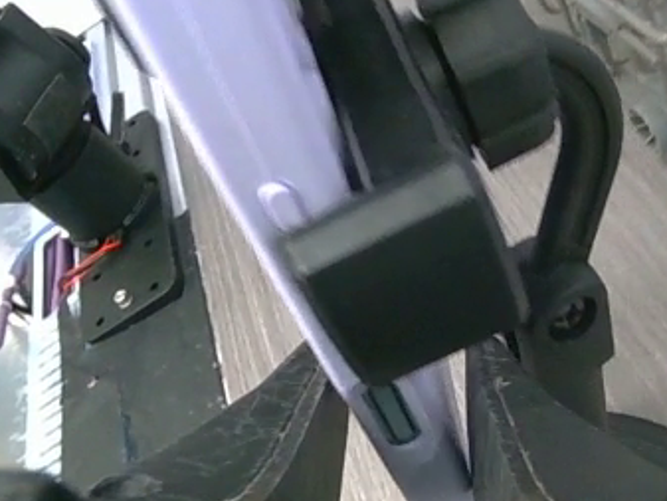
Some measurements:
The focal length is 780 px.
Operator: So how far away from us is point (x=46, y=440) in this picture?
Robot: It's 44.9cm away.
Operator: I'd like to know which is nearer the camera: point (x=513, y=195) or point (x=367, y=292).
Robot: It's point (x=367, y=292).
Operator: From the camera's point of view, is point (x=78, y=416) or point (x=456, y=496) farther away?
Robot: Probably point (x=78, y=416).
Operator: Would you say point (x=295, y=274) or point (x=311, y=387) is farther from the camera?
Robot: Point (x=311, y=387) is the farther one.
